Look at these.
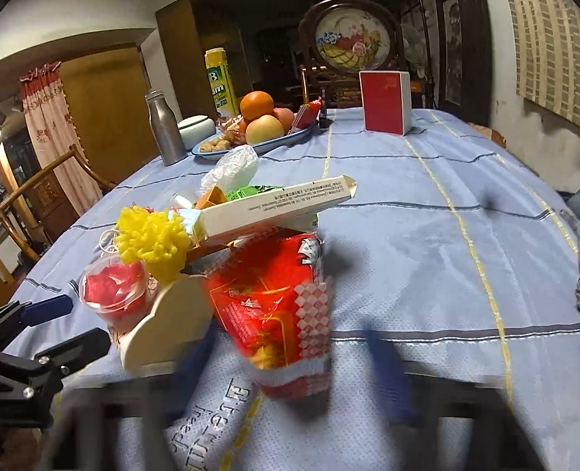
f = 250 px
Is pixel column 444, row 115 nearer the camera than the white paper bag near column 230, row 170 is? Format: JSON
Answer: {"answer": false}
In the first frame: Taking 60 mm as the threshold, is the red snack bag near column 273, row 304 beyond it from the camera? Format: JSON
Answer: {"answer": true}
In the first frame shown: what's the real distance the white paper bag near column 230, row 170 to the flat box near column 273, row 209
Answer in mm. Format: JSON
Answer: {"answer_mm": 116}
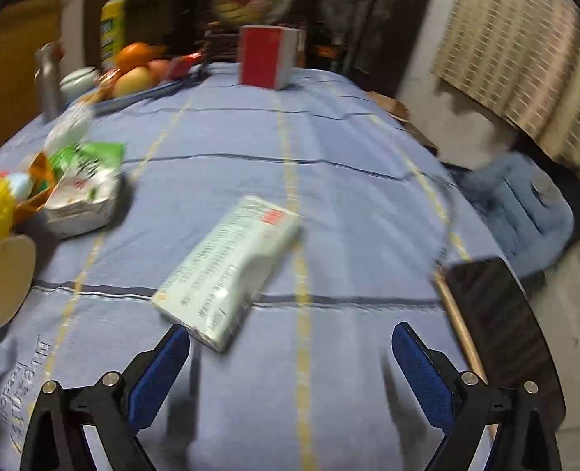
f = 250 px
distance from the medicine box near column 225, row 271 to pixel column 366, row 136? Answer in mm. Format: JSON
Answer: {"answer_mm": 295}
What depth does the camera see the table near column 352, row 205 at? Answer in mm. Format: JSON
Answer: {"answer_mm": 223}
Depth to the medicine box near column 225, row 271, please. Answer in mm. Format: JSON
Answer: {"answer_mm": 137}
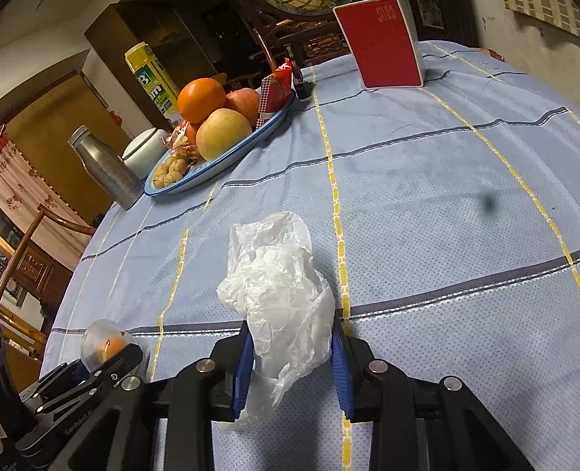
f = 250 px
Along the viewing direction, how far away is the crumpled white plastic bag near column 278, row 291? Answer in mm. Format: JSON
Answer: {"answer_mm": 105}
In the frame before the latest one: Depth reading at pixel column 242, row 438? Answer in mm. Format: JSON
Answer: {"answer_mm": 89}
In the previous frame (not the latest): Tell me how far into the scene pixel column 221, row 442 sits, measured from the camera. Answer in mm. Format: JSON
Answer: {"answer_mm": 85}
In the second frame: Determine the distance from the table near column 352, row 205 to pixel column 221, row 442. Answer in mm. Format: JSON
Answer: {"answer_mm": 204}
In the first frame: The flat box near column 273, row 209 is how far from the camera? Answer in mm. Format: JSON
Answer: {"answer_mm": 142}
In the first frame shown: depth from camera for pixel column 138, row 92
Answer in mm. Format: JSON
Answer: {"answer_mm": 1894}
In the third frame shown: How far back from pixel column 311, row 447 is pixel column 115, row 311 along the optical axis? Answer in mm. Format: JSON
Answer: {"answer_mm": 148}
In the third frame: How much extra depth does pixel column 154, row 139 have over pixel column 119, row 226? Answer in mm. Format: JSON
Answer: {"answer_mm": 73}
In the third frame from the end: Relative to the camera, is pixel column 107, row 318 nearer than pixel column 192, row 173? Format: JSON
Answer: {"answer": true}
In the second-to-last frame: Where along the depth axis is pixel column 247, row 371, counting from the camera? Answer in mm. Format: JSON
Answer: {"answer_mm": 117}
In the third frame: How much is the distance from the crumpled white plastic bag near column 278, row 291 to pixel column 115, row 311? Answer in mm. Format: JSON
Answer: {"answer_mm": 256}
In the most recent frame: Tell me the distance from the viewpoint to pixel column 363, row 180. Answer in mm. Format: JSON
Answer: {"answer_mm": 202}
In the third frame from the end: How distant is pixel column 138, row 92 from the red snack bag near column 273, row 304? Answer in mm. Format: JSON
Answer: {"answer_mm": 2772}
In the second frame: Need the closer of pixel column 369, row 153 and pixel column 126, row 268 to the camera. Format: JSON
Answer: {"answer": "pixel column 126, row 268"}
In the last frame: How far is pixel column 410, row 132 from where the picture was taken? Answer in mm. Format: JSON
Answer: {"answer_mm": 220}
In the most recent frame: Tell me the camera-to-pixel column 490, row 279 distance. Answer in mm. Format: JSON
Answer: {"answer_mm": 108}
